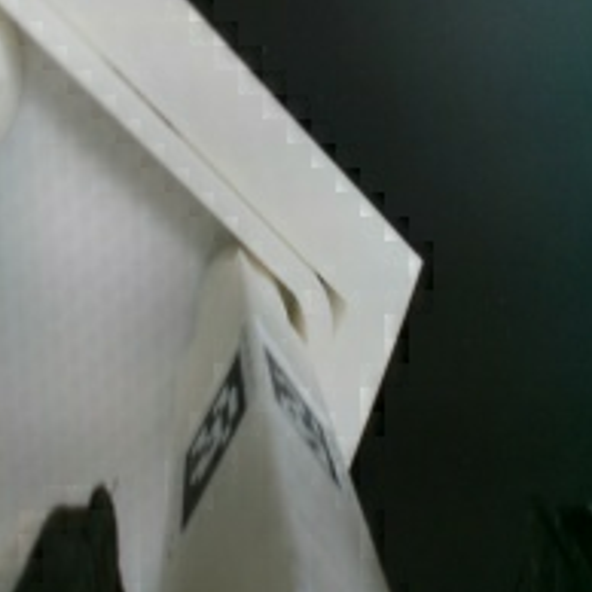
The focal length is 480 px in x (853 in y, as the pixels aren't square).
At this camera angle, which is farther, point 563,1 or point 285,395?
point 563,1

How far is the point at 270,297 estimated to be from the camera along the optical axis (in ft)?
0.508

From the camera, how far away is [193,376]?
14.1cm

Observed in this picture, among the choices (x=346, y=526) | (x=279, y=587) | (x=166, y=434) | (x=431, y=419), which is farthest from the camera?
(x=431, y=419)

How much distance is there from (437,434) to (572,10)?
11.2 centimetres

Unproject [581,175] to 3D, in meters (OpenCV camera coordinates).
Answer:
(0.122, -0.029, 0.208)

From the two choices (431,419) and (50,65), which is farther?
(431,419)

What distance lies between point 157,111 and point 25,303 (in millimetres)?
70

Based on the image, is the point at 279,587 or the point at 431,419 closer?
the point at 279,587

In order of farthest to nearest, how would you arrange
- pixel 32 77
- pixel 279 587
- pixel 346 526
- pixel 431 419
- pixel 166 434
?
pixel 431 419, pixel 166 434, pixel 32 77, pixel 346 526, pixel 279 587

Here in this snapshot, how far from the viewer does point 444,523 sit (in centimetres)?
22.2

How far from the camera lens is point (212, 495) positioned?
0.092 m

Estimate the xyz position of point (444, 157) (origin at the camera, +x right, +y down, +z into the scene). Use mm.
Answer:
(60, -32, 195)

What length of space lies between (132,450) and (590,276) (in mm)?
200

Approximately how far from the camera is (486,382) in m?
0.215

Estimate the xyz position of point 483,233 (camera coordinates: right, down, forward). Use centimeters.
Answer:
(7.9, -1.5, 20.3)

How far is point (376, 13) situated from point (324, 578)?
144 mm

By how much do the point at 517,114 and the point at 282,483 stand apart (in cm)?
16.5

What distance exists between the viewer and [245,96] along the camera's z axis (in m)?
0.149

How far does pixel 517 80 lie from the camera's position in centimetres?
19.6

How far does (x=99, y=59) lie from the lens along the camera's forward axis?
0.141 metres

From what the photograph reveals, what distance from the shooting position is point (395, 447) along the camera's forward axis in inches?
8.31

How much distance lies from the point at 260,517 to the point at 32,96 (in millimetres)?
136
